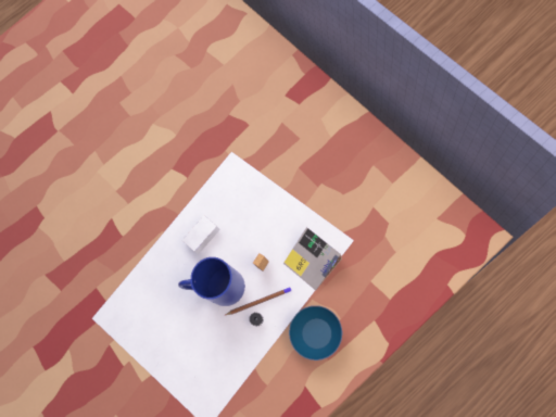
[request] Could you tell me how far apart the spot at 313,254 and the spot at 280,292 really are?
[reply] 9 cm
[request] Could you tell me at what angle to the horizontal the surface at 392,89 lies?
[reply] 90 deg
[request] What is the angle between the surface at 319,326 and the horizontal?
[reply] 1 deg
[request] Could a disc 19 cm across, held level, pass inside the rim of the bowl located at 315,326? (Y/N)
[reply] N
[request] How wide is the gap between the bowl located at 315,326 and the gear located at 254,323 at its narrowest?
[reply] 6 cm
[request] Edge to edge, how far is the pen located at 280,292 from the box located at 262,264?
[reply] 5 cm
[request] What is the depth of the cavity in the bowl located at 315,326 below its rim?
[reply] 3 cm
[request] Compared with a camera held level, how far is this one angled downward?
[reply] 71 deg
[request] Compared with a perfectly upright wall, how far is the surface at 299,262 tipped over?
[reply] 59 deg
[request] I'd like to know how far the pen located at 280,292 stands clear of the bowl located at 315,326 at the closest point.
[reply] 5 cm
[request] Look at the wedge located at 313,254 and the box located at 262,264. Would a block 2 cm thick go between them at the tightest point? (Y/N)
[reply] Y
